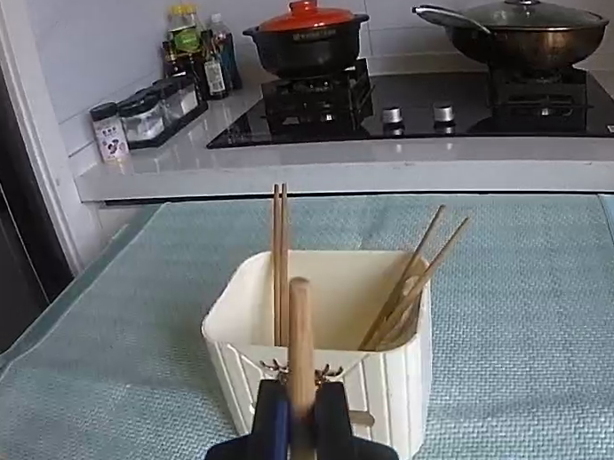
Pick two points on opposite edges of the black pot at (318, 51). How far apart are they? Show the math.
Actual size ≈ 20.1 cm
Opposite edges: (257, 54), (359, 42)
Size in the image = √((359 − 257)² + (54 − 42)²) = 103 px
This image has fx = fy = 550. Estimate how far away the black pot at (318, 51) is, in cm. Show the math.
Depth = focal length × actual size ÷ size in the image = 550 × 20.1 ÷ 103 = 107.3 cm
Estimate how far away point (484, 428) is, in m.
0.422
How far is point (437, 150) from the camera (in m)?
0.804
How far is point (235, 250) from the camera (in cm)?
75.6
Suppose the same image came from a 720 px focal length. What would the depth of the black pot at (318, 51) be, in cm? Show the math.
Depth = focal length × actual size ÷ size in the image = 720 × 20.1 ÷ 103 = 140.5 cm
